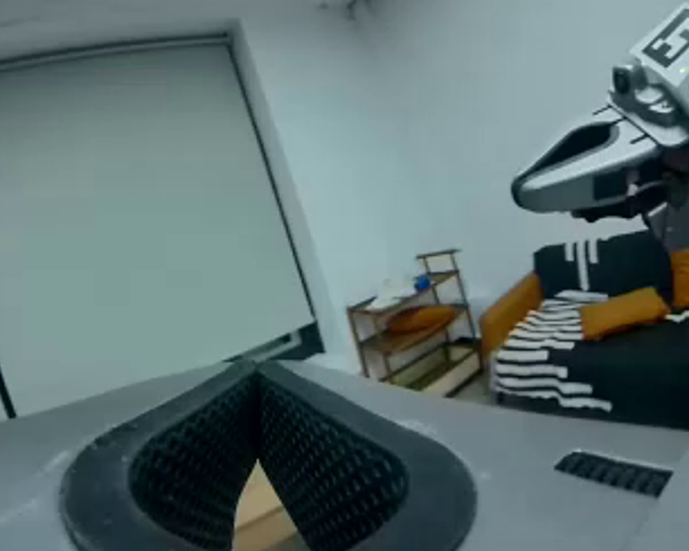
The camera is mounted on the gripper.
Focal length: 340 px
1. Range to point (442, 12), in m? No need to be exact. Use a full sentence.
Point (442, 12) has a depth from the camera of 1.8 m.
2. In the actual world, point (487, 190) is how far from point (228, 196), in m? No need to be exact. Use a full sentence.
Measured point to point, point (487, 190) and point (228, 196) are 1.6 m apart.
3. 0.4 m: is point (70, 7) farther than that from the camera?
yes
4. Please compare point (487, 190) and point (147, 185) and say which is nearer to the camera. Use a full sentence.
Depth-wise, of point (487, 190) and point (147, 185), the nearer is point (147, 185).
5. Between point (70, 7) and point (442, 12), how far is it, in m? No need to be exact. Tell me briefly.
Straight-line distance, point (442, 12) to point (70, 7): 2.2 m.
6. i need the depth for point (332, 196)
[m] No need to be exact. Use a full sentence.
Point (332, 196) is at a depth of 1.9 m.
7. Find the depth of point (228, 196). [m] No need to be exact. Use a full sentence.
Point (228, 196) appears at a camera distance of 1.8 m.
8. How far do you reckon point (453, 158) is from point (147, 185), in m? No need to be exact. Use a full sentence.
Point (147, 185) lies at a distance from point (453, 158) of about 1.9 m.
